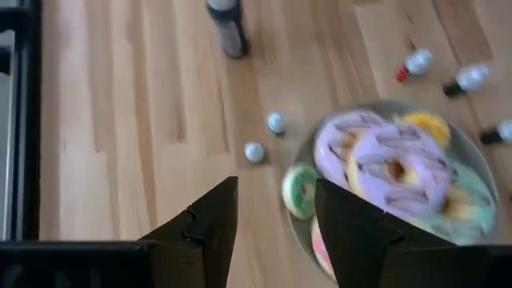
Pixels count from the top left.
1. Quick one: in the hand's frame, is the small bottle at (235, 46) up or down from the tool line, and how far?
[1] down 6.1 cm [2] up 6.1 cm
[2] up 6.1 cm
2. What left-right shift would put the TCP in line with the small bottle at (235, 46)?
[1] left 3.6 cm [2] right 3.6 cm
[1] left 3.6 cm
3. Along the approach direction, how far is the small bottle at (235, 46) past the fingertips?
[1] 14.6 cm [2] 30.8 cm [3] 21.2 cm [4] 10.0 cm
[3] 21.2 cm
